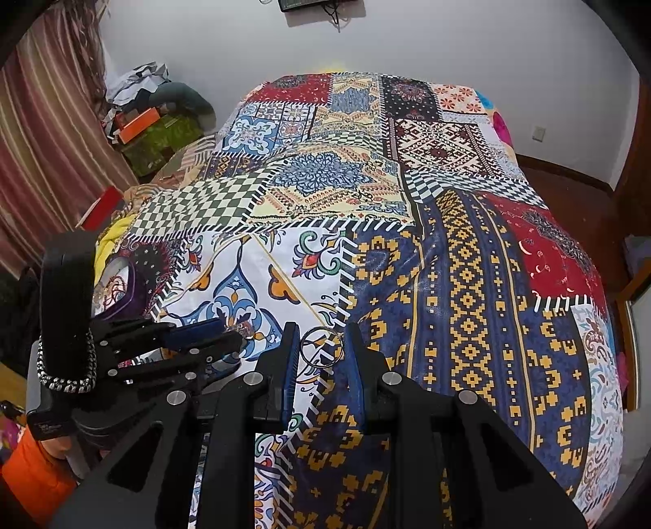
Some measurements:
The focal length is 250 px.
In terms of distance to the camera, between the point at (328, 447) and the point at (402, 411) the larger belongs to the point at (328, 447).
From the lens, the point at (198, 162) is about 91.6 cm away.
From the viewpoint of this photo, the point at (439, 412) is 6.3 cm away.
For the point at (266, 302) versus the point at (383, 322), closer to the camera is the point at (383, 322).
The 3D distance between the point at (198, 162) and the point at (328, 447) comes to 110.1 cm.
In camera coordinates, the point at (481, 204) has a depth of 20.0 cm.
